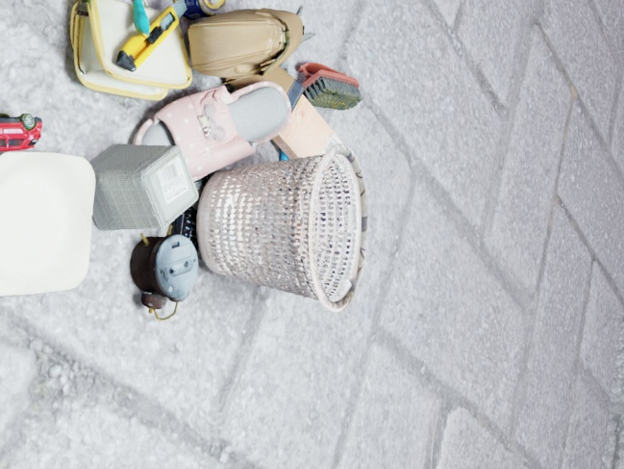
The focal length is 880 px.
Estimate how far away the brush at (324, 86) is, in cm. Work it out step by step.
Edges: (297, 76), (360, 101)
Actual span across the line of sight ≈ 11.4 cm
Span in pixels = √((360 − 297)² + (101 − 76)²) = 68 px
Distance from the camera = focal length × actual span / span in pixels = 880 × 11.4 / 68 = 147.5 cm
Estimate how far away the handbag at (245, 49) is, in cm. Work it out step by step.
Edges: (188, 39), (303, 39)
Actual span across the line of sight ≈ 16.1 cm
Span in pixels = 303 − 188 = 115 px
Distance from the camera = focal length × actual span / span in pixels = 880 × 16.1 / 115 = 123.2 cm
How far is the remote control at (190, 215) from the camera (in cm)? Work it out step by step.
Edges: (208, 175), (196, 246)
Actual span across the line of sight ≈ 10.0 cm
Span in pixels = √((208 − 196)² + (246 − 175)²) = 72 px
Distance from the camera = focal length × actual span / span in pixels = 880 × 10.0 / 72 = 122.2 cm
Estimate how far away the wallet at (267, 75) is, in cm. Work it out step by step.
Edges: (227, 87), (285, 60)
Actual span across the line of sight ≈ 9.7 cm
Span in pixels = √((285 − 227)² + (87 − 60)²) = 64 px
Distance from the camera = focal length × actual span / span in pixels = 880 × 9.7 / 64 = 133.4 cm
